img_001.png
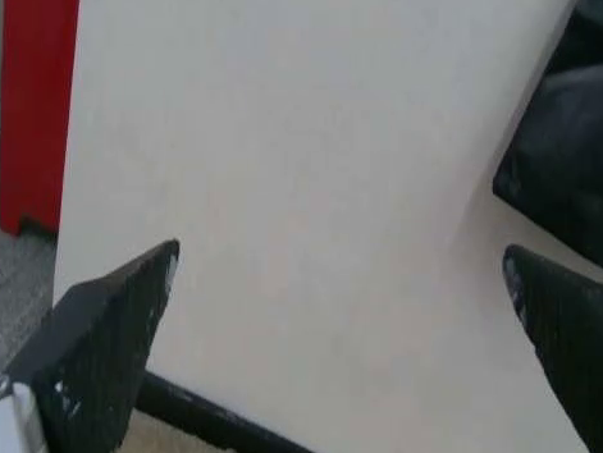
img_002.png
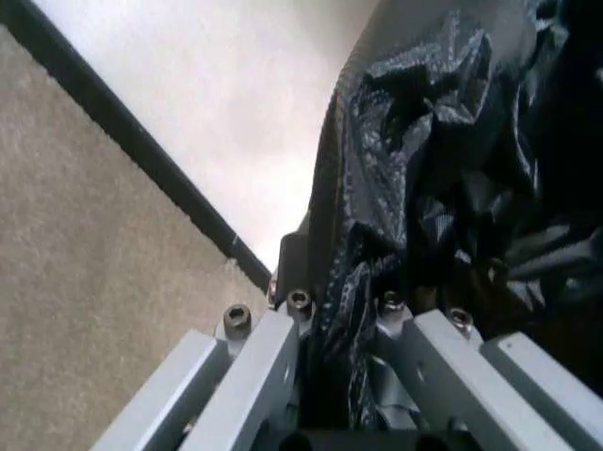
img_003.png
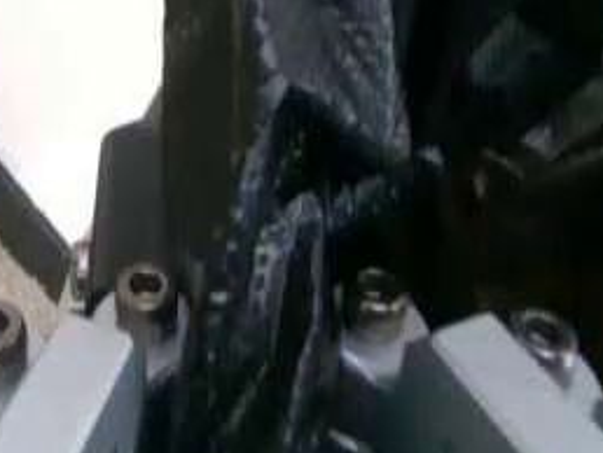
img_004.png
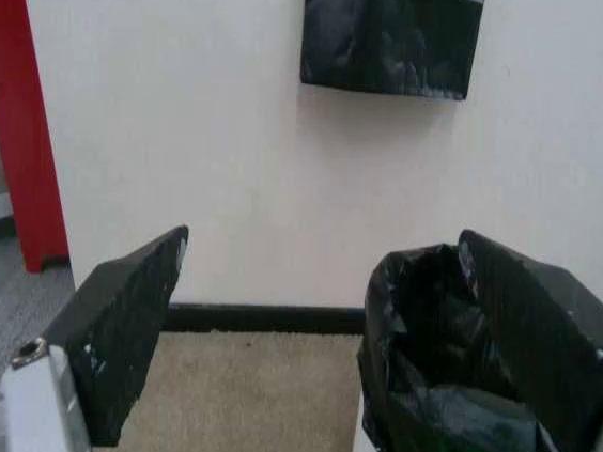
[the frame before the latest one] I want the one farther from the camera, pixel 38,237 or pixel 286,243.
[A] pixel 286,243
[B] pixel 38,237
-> [B] pixel 38,237
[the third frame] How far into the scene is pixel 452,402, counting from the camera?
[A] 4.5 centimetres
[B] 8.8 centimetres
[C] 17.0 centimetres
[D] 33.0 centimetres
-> [B] 8.8 centimetres
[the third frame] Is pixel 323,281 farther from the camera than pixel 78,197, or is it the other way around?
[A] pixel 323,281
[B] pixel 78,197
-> [B] pixel 78,197
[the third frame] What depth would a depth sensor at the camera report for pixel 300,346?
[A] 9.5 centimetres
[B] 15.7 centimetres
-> [A] 9.5 centimetres
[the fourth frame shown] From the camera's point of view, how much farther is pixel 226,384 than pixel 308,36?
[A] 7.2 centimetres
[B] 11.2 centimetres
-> [B] 11.2 centimetres
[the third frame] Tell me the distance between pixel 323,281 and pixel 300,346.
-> 0.7 centimetres.
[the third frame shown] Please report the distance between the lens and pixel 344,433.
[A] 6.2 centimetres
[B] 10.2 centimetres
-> [B] 10.2 centimetres
